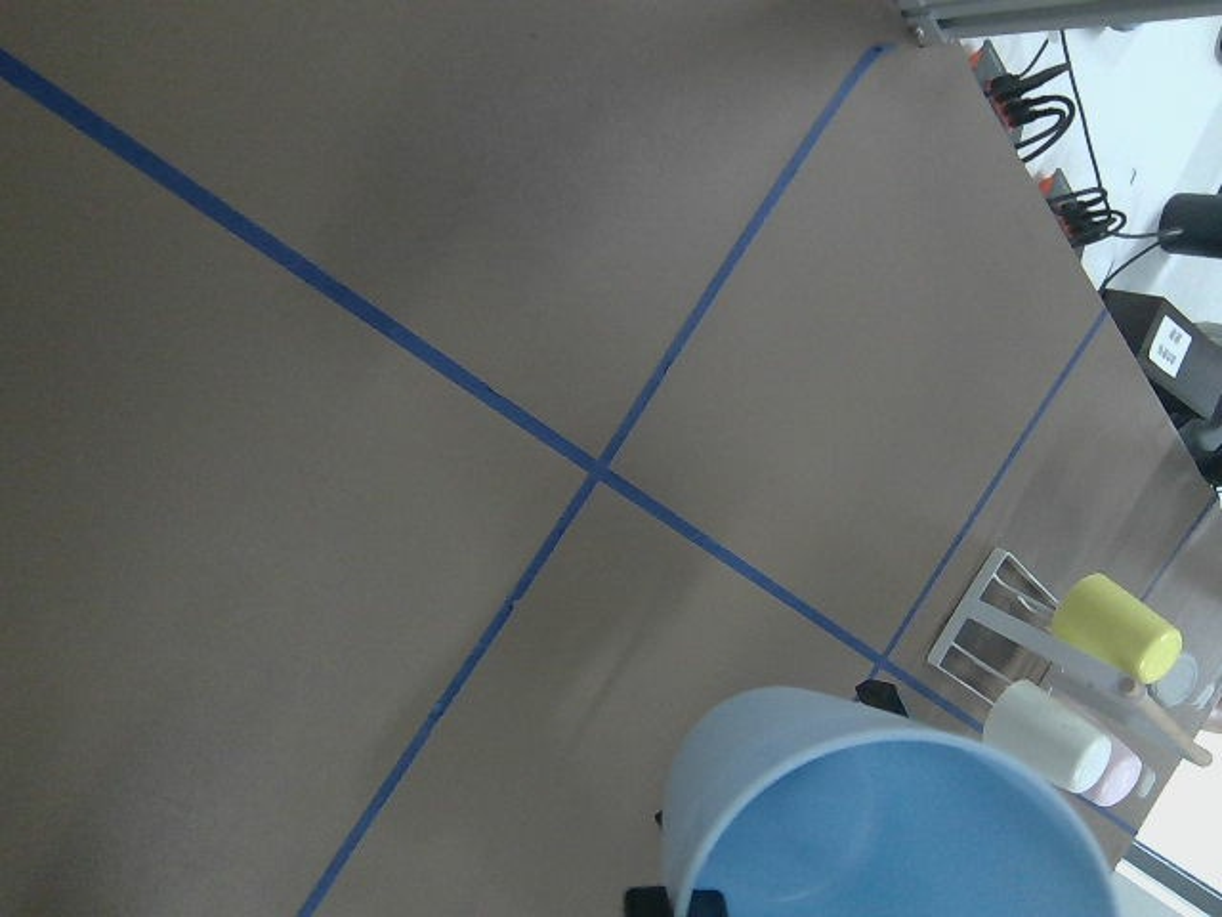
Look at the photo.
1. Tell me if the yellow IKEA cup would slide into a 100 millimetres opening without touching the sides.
Yes.
